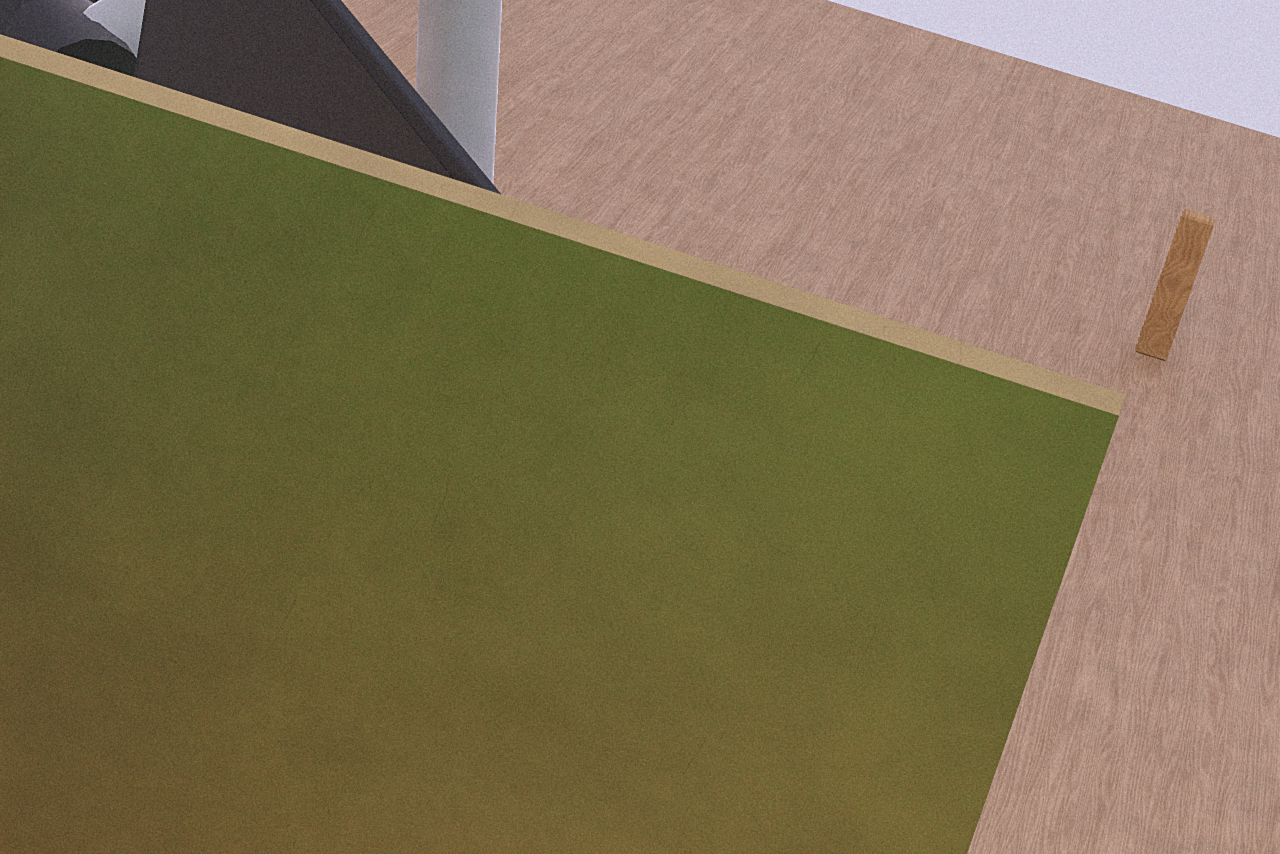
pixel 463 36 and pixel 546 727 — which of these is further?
pixel 463 36

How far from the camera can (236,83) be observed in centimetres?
139.0

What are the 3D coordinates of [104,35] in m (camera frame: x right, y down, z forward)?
(-0.347, -0.253, 1.713)

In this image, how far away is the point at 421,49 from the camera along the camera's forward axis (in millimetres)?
1895

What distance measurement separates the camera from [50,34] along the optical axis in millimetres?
1714

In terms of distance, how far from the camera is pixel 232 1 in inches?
55.05

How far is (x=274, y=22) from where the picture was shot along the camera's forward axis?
1.335 meters

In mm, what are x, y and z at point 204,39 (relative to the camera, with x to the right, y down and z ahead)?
(-237, -211, 1442)

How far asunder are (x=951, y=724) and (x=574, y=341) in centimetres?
18.7

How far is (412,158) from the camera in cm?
116.2

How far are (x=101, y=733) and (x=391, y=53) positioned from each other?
4.160 metres

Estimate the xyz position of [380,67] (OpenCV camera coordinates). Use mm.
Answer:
(-118, -163, 1200)

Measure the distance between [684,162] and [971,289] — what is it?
61.1 centimetres

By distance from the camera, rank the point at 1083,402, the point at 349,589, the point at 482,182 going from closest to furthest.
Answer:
1. the point at 1083,402
2. the point at 349,589
3. the point at 482,182

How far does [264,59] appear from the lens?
134.9 cm

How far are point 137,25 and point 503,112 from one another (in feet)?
10.543

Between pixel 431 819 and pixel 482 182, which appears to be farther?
pixel 482 182

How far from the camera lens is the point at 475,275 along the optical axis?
90.4cm

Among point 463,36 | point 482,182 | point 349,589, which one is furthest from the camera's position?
point 463,36

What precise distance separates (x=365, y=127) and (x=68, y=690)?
326 millimetres

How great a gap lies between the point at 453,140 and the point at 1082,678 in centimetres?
248.9

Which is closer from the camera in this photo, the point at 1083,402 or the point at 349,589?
the point at 1083,402

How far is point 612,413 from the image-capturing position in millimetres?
910
